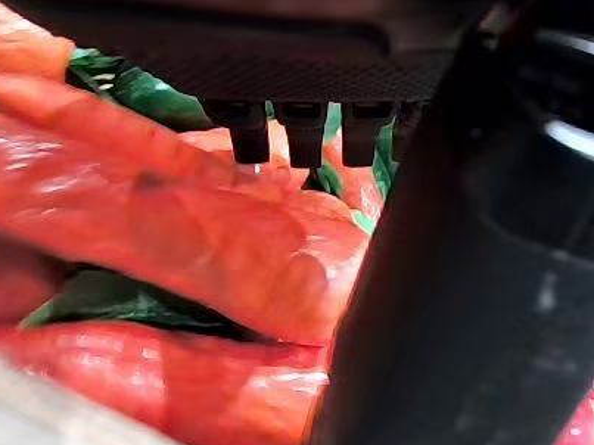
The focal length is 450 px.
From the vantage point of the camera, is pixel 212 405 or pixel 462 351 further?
pixel 212 405

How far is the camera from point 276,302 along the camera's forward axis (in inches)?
5.53

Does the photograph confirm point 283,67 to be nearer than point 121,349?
Yes

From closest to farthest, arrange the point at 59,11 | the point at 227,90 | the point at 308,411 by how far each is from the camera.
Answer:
the point at 59,11 → the point at 227,90 → the point at 308,411

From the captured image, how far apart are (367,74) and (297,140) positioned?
0.066m

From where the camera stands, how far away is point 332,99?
0.084 meters

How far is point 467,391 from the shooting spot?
65 millimetres

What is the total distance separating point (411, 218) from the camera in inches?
2.42

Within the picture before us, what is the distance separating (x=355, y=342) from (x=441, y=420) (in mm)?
18

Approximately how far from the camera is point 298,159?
0.474 ft

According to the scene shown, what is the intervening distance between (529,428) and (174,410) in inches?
4.18

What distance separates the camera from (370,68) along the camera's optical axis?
6.6cm

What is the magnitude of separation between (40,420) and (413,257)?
0.365ft

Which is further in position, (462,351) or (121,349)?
(121,349)

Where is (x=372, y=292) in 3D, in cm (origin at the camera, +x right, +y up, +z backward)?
(1.2, -1.1, -7.0)

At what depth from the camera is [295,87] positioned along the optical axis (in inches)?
3.07

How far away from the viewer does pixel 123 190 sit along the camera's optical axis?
0.426 ft

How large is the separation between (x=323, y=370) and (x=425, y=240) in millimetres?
95

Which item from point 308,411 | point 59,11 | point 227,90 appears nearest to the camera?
point 59,11

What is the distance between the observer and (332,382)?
8.3 centimetres

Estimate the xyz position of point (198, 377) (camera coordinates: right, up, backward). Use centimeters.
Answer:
(-3.0, -4.9, -14.3)

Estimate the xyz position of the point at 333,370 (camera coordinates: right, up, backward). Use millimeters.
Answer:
(7, -27, -82)

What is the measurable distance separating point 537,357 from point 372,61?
0.048 meters
